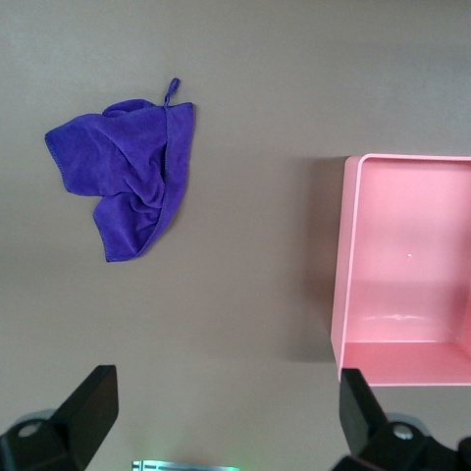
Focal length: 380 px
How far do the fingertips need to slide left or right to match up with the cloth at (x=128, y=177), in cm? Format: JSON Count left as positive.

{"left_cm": 16.7}

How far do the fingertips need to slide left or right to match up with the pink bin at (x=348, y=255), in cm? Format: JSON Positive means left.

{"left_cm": -13.7}

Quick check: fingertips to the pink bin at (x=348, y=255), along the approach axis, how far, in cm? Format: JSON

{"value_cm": 34.8}

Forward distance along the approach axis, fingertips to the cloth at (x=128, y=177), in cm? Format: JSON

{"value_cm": 38.1}

